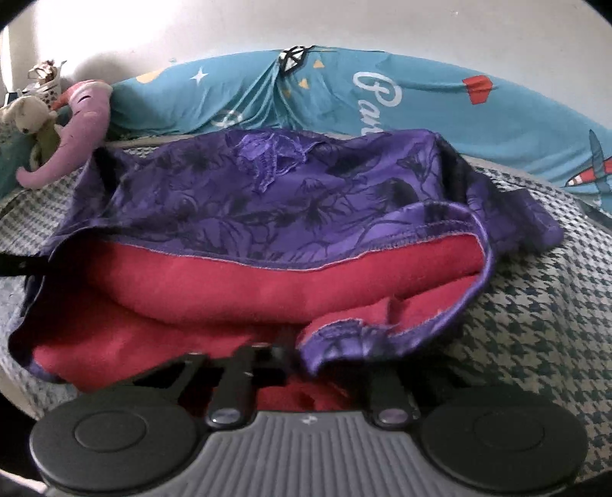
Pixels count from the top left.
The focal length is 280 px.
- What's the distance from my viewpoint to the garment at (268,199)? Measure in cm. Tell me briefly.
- Looks like 31.8 centimeters.
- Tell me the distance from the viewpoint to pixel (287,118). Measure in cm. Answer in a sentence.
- That's 46.1 centimeters.
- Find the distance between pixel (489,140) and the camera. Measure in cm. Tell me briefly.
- Around 37.7 centimeters.
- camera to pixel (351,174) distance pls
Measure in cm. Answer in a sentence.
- Pixel (351,174) sits about 30.7 centimeters away.
